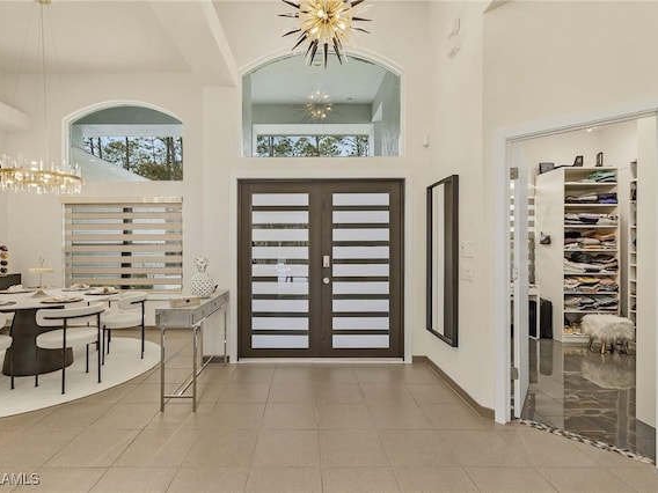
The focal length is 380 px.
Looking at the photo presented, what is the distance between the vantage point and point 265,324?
503 cm

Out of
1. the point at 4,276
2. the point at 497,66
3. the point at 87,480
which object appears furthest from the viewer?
the point at 4,276

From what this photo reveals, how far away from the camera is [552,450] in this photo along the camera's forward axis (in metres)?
2.81

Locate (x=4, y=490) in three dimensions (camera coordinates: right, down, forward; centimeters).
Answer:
(-197, 148, 234)

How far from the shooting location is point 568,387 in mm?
4059

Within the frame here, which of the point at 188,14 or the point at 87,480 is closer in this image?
the point at 87,480

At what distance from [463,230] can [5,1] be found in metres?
6.06

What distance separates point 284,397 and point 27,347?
299cm

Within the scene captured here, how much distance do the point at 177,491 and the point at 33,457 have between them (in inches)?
47.6

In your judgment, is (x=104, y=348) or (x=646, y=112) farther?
(x=104, y=348)

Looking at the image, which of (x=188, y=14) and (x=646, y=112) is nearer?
(x=646, y=112)

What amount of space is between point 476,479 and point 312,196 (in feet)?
11.6

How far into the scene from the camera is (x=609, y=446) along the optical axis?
288cm

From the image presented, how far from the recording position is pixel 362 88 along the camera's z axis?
5.15m

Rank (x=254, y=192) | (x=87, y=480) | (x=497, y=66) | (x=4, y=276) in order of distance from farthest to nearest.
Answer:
1. (x=4, y=276)
2. (x=254, y=192)
3. (x=497, y=66)
4. (x=87, y=480)

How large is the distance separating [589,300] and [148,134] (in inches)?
305

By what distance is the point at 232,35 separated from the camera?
4922 mm

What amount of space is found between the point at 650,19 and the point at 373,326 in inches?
153

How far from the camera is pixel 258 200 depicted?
197 inches

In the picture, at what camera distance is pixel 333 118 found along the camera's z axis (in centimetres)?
510

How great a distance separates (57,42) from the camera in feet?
18.3

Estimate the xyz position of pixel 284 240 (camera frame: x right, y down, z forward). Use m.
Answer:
(-0.58, -0.08, 5.03)

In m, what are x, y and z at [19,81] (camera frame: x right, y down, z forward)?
(-5.28, -2.81, 6.57)
